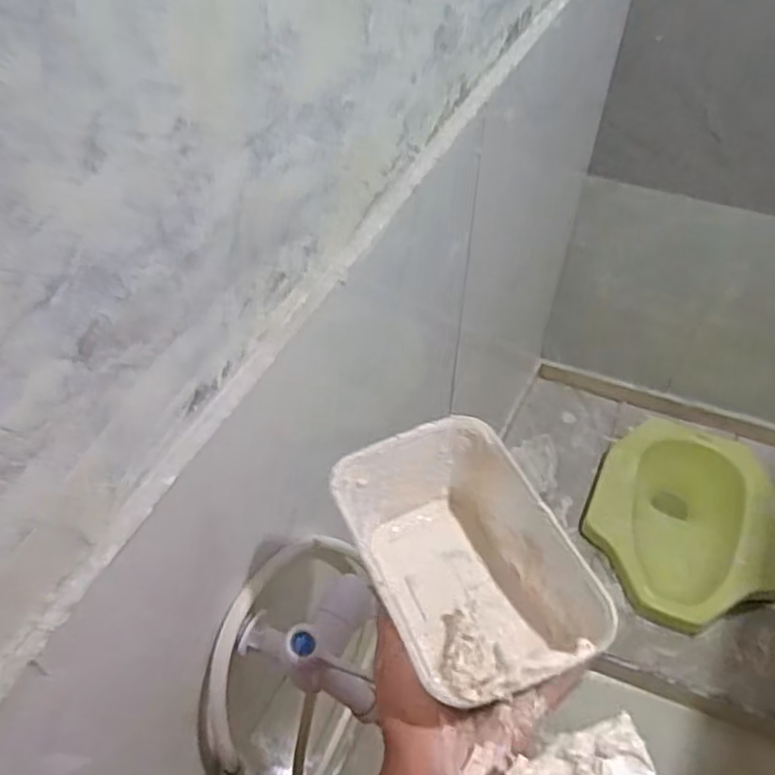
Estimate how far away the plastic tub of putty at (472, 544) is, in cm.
46.5
